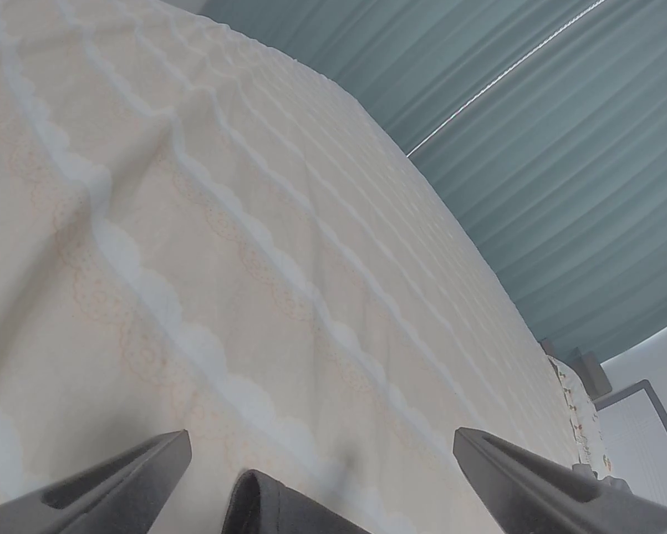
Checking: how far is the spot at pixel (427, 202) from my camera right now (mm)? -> 722 mm
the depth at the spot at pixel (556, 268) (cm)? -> 134.2 cm
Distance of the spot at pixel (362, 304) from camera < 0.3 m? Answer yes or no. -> yes
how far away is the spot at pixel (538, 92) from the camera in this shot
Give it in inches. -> 42.8 in
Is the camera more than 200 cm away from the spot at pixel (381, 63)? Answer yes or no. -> no
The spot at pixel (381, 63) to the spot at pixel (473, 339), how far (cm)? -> 147.8 cm
